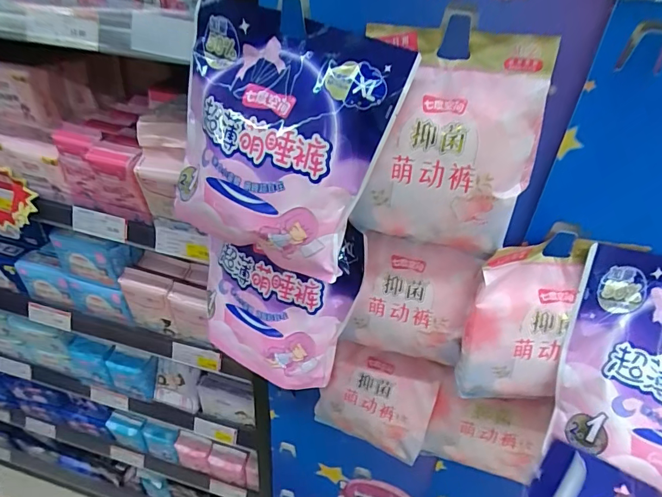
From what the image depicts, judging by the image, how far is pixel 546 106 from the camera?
358mm

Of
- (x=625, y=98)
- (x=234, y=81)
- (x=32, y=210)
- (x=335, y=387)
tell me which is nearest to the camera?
(x=625, y=98)

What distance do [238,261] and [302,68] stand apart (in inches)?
9.74

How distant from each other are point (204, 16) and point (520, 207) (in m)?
0.395

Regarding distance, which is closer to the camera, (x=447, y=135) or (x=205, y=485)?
(x=447, y=135)

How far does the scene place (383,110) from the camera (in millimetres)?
371

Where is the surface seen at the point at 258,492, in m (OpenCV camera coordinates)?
(-0.172, 0.582, 1.019)

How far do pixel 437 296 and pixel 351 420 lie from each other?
24.9cm

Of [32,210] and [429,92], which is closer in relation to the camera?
[429,92]

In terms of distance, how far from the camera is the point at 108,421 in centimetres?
103.6

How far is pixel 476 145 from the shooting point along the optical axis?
36.4cm

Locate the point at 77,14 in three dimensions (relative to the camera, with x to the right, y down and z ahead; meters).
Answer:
(-0.280, -0.258, 0.472)

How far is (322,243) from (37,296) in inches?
27.23

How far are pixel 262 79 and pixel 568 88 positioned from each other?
27.3cm

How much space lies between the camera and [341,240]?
45.0cm

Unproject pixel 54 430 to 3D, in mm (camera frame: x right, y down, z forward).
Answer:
(-738, 485, 1139)

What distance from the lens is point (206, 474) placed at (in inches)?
41.09

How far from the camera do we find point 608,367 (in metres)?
0.421

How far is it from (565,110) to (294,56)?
24.3 centimetres

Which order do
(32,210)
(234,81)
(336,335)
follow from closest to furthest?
1. (234,81)
2. (336,335)
3. (32,210)

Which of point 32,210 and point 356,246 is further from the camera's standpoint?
point 32,210

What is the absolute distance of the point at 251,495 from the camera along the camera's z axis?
1037 mm

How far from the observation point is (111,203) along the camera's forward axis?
0.627 meters
